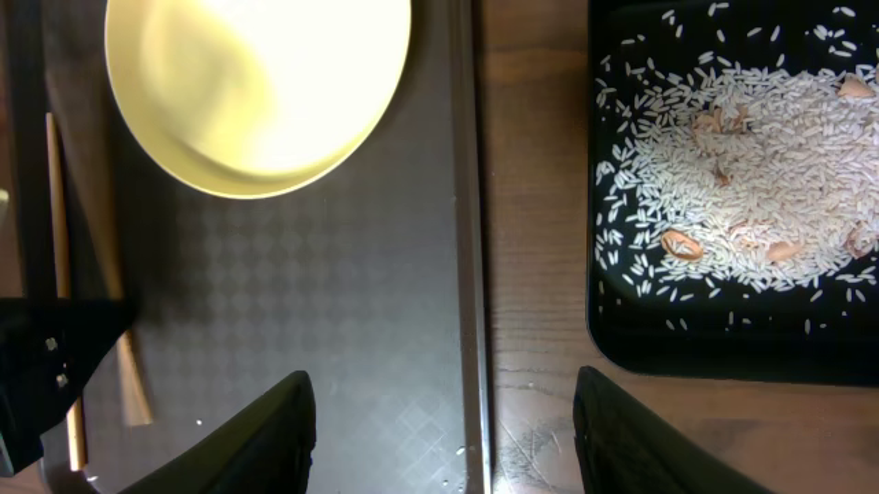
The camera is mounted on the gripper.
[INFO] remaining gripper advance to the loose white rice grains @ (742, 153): 13.9cm
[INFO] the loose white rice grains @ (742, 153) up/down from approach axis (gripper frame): up 2.4cm
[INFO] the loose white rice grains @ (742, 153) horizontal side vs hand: right
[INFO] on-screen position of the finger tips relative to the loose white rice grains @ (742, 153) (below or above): below
